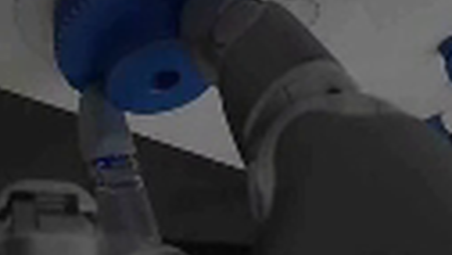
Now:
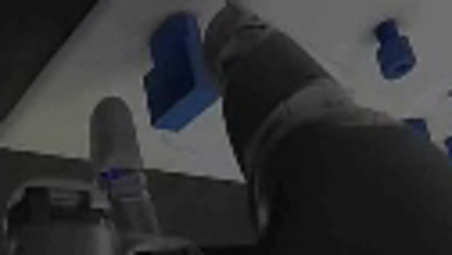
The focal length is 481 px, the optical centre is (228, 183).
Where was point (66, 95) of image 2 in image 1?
out of view
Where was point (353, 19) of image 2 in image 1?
out of view
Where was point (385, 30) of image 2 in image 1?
out of view
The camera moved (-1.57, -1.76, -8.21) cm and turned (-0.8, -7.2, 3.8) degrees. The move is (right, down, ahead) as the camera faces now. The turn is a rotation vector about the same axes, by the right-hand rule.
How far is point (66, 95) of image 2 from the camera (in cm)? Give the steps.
Same point in image 1: out of view, so can't triangulate
Estimated depth: about 17.4 cm
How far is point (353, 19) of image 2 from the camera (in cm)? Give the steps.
Same point in image 1: out of view, so can't triangulate
Estimated depth: about 15.8 cm
